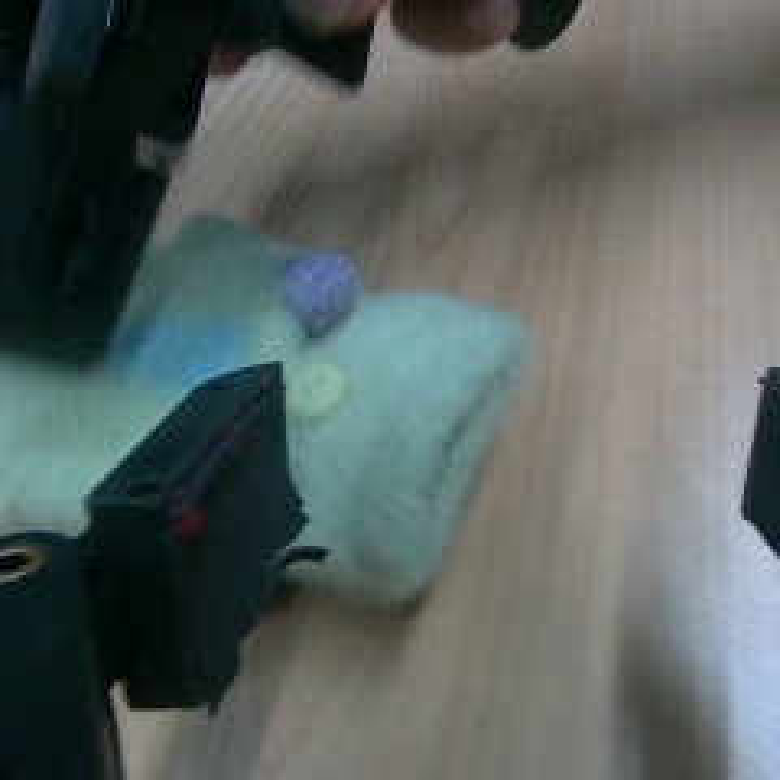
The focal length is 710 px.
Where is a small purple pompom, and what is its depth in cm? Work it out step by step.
Position in the image: (320, 274)
Edges: (290, 310), (352, 263)
Size in the image = sqrt((352 - 290)^2 + (310 - 263)^2) = 78 px
Physical size: about 1.5 cm
Depth = focal length * physical size / size in the image = 710 * 1.5 / 78 = 13.7 cm
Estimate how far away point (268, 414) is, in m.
0.088
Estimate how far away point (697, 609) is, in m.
0.128
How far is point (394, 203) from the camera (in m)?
0.210
